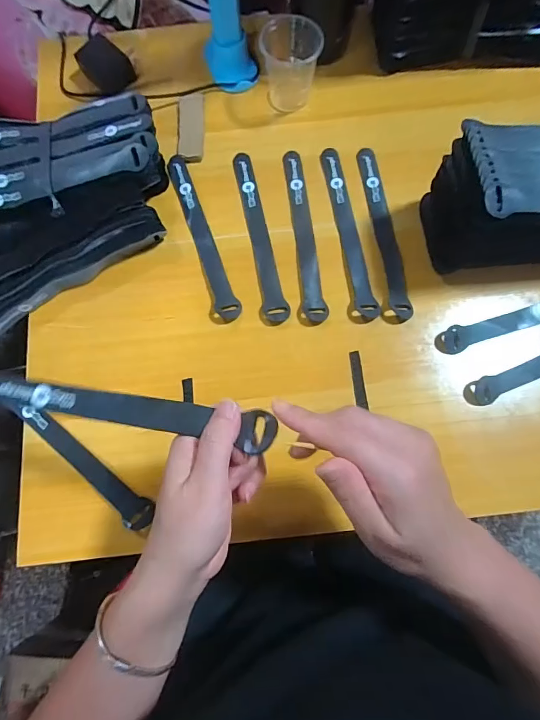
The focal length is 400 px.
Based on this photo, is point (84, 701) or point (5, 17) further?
point (5, 17)

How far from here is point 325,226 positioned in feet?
1.417

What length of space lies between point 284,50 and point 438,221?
0.986 ft

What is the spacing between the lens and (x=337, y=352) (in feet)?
1.283

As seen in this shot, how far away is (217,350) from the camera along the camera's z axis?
1.302ft

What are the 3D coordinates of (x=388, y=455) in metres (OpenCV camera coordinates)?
(0.062, 0.051, 0.211)

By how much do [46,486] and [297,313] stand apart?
287mm

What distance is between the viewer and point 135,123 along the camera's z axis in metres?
0.426

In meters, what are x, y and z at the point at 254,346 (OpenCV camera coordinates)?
(-0.015, -0.014, 0.398)

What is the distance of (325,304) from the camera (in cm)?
40.3

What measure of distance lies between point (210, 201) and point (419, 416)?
1.023ft

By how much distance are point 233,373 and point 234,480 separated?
5.98 inches

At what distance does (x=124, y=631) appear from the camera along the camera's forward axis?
0.742ft

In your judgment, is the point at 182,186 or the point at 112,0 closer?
the point at 182,186

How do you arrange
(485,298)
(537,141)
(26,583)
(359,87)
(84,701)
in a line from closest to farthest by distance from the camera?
(84,701), (537,141), (485,298), (359,87), (26,583)

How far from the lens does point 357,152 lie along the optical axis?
1.519 feet

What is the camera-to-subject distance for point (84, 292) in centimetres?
41.3

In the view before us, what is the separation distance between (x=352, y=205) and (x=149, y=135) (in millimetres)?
229

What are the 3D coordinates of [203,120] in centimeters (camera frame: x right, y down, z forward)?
(-7.9, -28.6, 48.0)

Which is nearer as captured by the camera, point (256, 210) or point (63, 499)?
point (63, 499)

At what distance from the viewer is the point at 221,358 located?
1.297 ft

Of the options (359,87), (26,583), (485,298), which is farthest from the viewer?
(26,583)

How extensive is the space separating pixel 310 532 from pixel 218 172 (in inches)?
15.25
